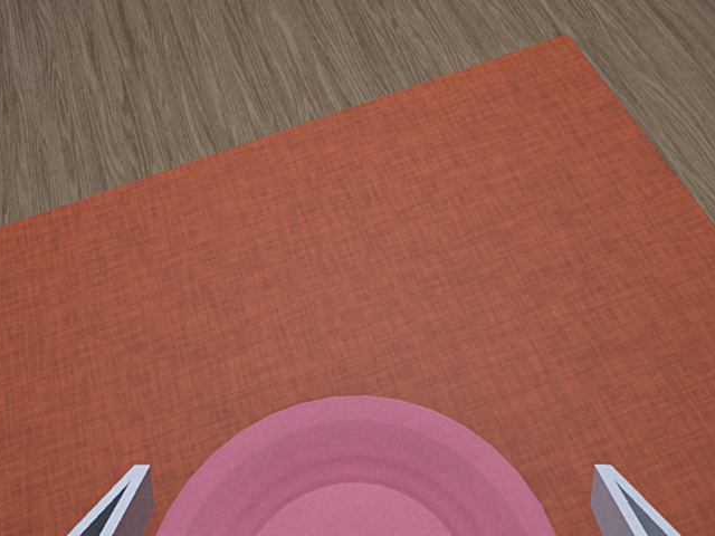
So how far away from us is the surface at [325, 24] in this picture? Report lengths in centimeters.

It's 159.4 cm away.

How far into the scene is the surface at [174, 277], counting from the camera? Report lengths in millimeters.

I'd estimate 573 mm.

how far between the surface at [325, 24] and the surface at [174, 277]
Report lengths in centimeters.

It's about 114.9 cm.

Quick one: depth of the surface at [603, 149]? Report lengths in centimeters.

Looks like 59.2 cm.

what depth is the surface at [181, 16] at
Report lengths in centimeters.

165.8 cm from the camera.

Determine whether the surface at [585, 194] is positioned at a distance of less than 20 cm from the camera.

No.

